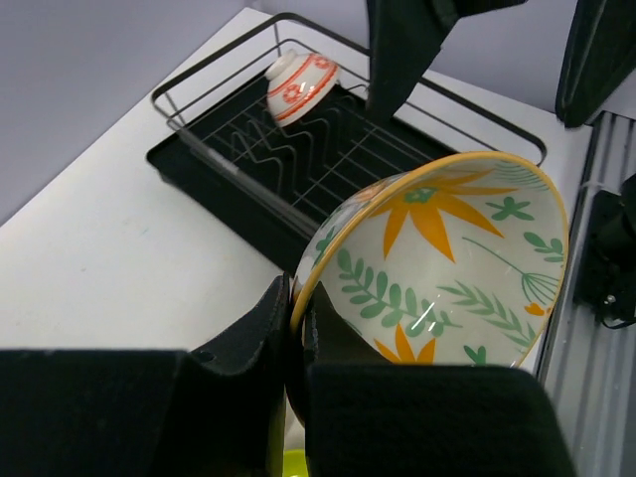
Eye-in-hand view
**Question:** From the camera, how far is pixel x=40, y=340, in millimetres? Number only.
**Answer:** 454

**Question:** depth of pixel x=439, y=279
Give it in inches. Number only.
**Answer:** 7.2

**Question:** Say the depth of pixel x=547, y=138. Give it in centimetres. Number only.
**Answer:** 64.4

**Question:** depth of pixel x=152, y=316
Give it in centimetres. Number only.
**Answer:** 47.3

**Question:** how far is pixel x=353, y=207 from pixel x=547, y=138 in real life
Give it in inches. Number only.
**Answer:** 26.0

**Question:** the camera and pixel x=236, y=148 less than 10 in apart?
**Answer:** no

